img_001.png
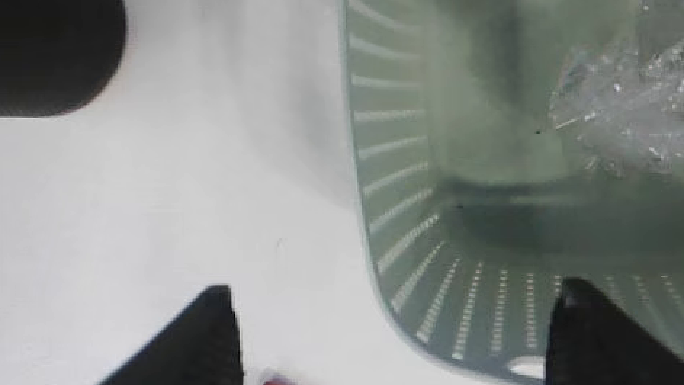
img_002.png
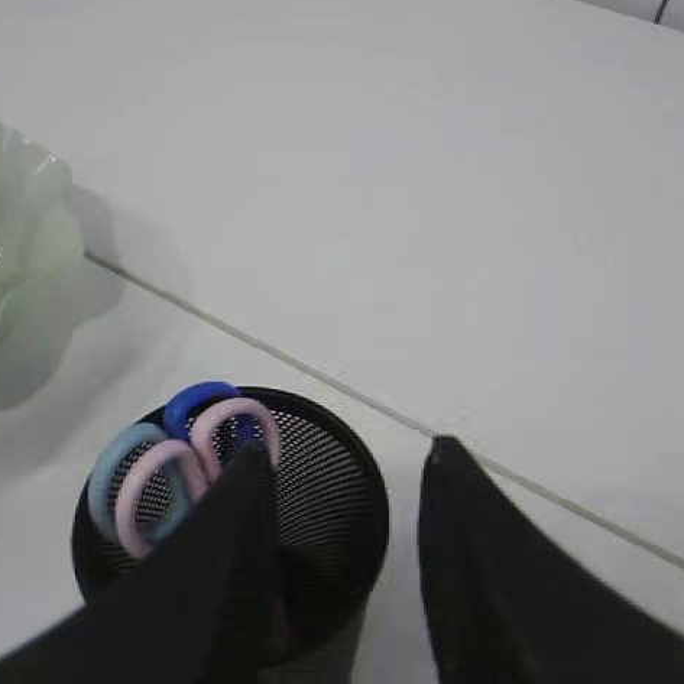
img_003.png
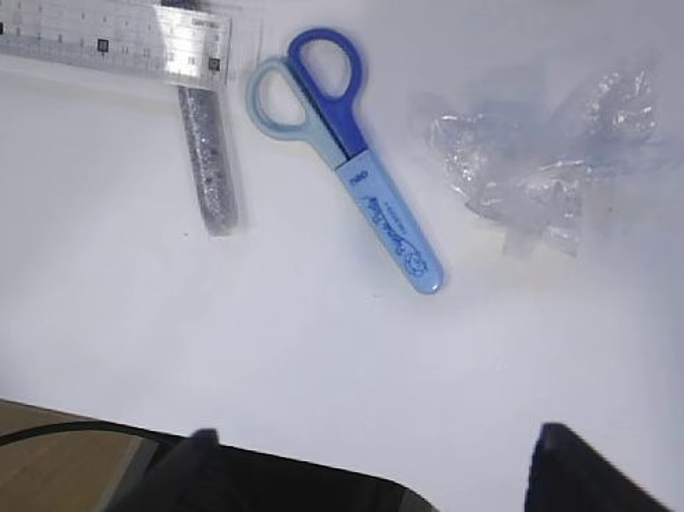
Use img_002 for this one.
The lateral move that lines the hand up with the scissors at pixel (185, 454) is 0.041 m left.
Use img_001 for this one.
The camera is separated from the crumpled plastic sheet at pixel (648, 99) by 0.274 m.
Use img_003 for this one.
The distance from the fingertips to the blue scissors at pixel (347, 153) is 0.192 m.
